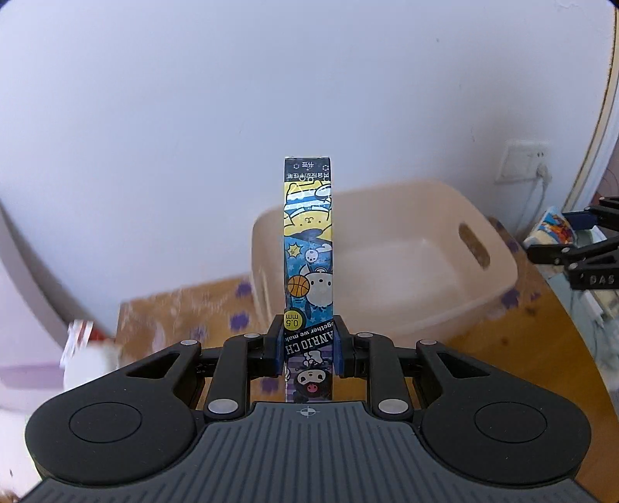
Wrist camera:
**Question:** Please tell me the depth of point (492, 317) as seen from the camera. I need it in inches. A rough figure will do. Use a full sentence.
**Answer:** The z-distance from the camera to point (492, 317) is 13 inches.

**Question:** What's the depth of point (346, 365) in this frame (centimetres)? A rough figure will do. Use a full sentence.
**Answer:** The z-distance from the camera to point (346, 365) is 10 centimetres.

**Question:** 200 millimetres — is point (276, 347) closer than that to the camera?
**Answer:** Yes.

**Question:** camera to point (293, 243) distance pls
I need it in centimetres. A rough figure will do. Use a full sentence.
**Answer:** In this image, the depth of point (293, 243) is roughly 13 centimetres.

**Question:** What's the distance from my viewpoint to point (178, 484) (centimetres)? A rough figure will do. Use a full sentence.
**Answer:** In camera coordinates, point (178, 484) has a depth of 3 centimetres.

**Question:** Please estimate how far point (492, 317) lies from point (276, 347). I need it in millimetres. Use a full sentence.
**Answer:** Point (492, 317) and point (276, 347) are 353 millimetres apart.

